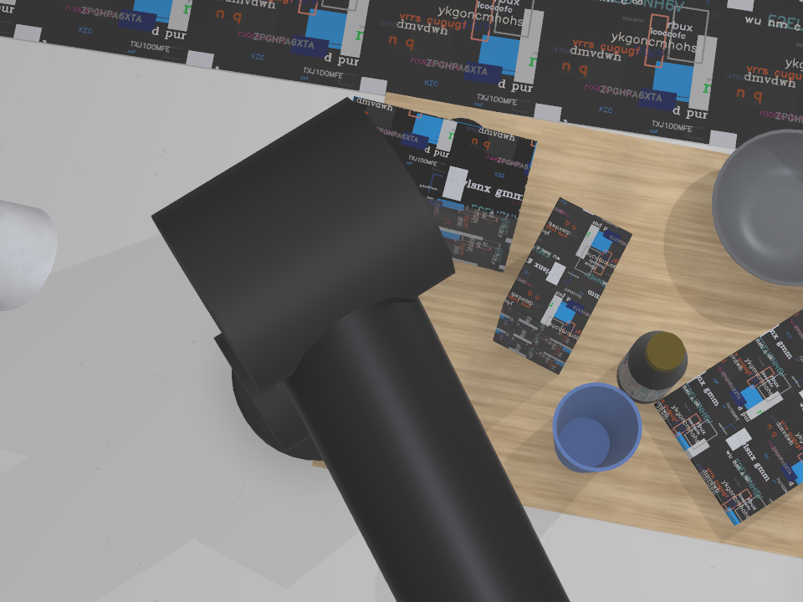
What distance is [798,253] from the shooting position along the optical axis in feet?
5.095

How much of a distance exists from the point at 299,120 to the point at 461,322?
0.750 feet

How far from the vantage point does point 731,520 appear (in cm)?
151.0

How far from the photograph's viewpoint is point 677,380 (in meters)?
1.444

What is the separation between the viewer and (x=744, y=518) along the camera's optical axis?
1.497 metres

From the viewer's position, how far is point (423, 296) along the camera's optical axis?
154.9 centimetres

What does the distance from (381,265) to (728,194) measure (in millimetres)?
724

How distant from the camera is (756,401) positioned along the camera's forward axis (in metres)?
1.517

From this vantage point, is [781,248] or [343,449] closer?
[343,449]

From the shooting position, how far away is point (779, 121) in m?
2.436

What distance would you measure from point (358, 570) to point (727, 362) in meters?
0.357

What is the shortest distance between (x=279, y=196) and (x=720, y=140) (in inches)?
64.15

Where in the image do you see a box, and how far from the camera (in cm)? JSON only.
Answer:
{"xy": [560, 285], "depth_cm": 138.7}

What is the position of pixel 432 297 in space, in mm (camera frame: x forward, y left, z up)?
(1549, -26, 3)

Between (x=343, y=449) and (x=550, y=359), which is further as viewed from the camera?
(x=550, y=359)

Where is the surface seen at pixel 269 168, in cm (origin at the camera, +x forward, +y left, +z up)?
(89.7, 6.6, 6.6)

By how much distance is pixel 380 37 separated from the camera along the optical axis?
2459 mm

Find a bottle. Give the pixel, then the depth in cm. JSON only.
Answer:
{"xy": [652, 366], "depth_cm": 141.5}

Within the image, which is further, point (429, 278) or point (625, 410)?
point (625, 410)
